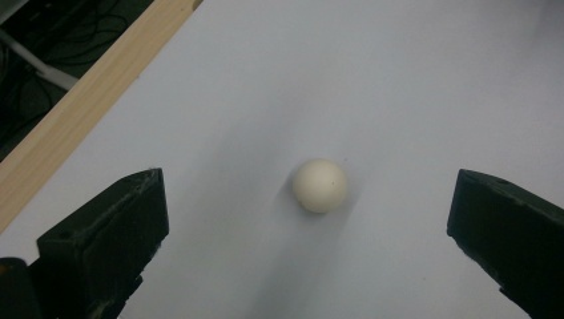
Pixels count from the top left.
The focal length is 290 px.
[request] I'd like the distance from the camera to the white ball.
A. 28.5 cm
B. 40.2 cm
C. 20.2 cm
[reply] C
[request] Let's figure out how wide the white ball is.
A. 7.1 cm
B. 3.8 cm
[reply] B
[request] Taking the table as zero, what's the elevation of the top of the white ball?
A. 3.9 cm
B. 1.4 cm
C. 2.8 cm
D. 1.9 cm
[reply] A
